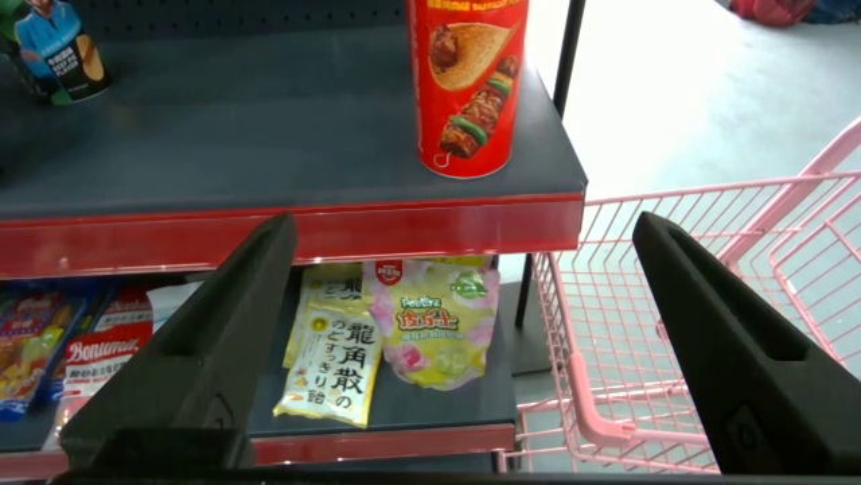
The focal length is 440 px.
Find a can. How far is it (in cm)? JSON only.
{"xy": [467, 33], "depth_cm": 22.4}
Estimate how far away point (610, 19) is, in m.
2.58
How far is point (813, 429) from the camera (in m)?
0.07
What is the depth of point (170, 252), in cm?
28.8
